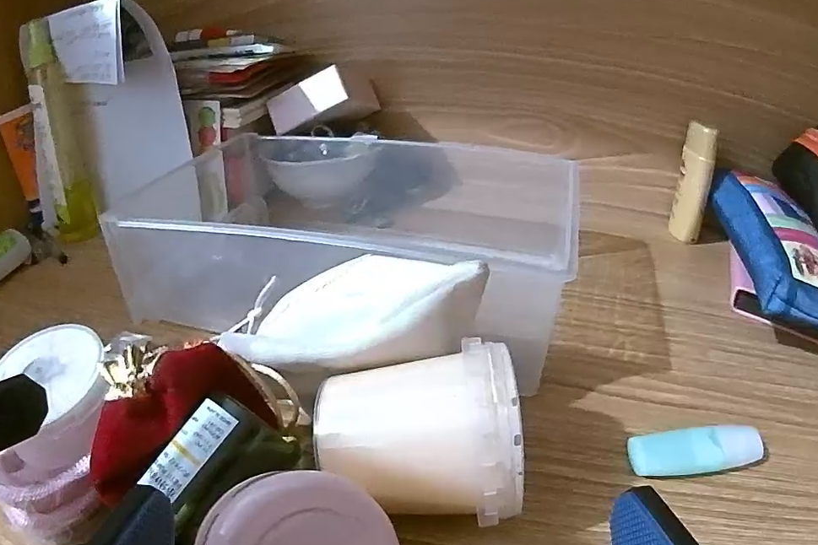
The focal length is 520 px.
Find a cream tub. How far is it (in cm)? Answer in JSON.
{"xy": [425, 445], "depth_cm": 16.1}
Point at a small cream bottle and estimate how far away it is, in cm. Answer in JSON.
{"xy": [695, 191], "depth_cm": 34.8}
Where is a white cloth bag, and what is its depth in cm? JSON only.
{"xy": [374, 310], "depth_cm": 19.2}
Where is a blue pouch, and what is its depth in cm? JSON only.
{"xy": [796, 267], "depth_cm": 23.9}
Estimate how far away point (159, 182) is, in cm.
29.9
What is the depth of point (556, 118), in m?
0.401
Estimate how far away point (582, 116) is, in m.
0.392
